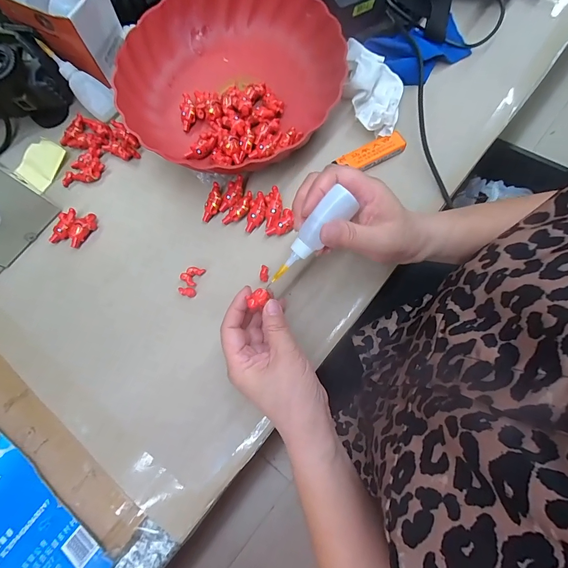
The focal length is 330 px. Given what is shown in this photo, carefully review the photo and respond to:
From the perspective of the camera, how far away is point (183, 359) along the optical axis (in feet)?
1.076

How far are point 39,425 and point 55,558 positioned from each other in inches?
4.44

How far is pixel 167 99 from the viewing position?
0.413 m

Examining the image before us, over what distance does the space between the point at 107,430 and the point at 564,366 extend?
1.153 ft

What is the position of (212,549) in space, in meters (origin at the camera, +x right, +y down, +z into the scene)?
(-0.200, 0.739, 0.931)

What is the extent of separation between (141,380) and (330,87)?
367mm

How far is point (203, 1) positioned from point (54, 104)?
0.216m

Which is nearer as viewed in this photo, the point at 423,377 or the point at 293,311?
the point at 423,377

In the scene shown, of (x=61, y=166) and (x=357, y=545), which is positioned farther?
(x=61, y=166)

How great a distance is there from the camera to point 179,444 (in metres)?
0.308

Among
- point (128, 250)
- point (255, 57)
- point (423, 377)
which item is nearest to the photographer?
point (423, 377)

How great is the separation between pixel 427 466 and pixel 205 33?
20.19 inches

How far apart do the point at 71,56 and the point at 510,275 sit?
49.6cm

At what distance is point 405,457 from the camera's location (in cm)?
21.3

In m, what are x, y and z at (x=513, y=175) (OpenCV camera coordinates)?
(0.708, -0.336, 1.033)

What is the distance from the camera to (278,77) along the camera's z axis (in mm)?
426

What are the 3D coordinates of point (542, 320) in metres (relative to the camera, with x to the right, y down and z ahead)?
(0.139, 0.019, 0.180)

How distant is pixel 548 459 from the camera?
15.1cm

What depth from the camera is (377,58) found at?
0.388 m

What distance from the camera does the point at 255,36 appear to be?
1.370 feet

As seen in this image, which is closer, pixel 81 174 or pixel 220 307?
pixel 220 307

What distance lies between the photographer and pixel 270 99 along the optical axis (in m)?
0.380

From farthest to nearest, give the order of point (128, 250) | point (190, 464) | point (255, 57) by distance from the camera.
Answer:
point (255, 57) > point (128, 250) > point (190, 464)
